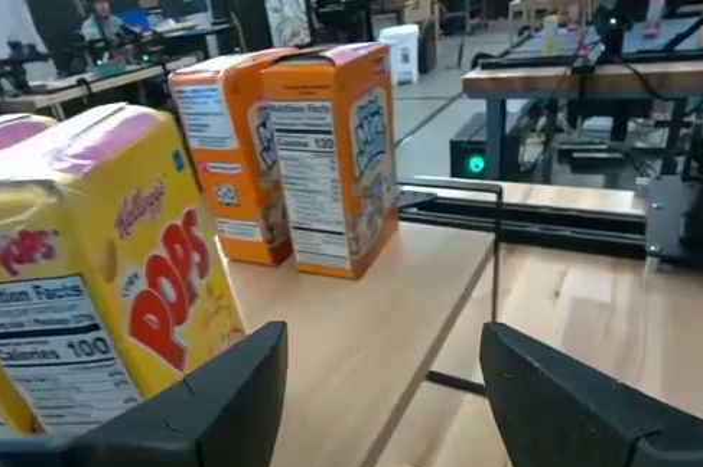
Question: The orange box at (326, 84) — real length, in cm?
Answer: 12.3

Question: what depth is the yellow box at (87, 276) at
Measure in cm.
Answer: 11.7

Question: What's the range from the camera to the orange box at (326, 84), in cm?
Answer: 21.9

